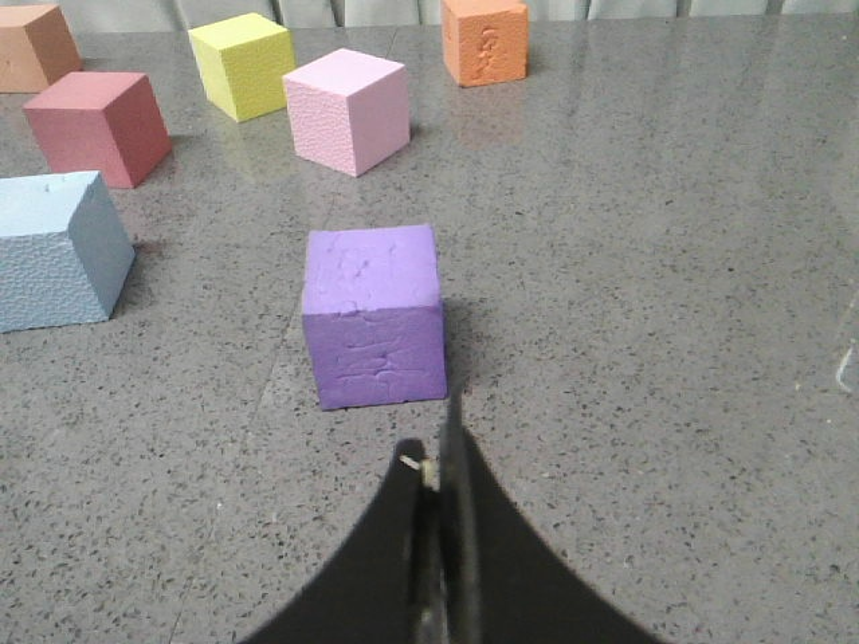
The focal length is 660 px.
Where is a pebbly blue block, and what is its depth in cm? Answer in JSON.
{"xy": [67, 254], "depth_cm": 33.4}
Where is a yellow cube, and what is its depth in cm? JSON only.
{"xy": [243, 52], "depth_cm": 51.4}
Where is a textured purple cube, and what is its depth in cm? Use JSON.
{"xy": [371, 305], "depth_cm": 27.0}
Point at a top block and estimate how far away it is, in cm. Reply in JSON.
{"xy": [485, 32], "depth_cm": 54.1}
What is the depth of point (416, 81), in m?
0.587
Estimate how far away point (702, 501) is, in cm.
26.0
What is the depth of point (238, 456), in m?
0.288
